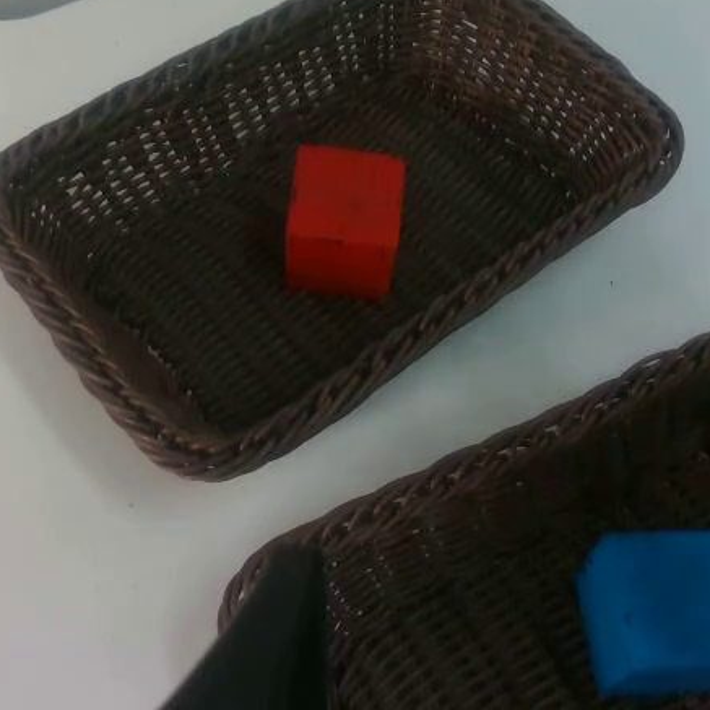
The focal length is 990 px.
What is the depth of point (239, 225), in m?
0.496
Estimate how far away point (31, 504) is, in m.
0.434
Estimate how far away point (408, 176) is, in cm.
51.7
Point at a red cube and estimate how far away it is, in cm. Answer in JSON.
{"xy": [345, 221], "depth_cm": 43.4}
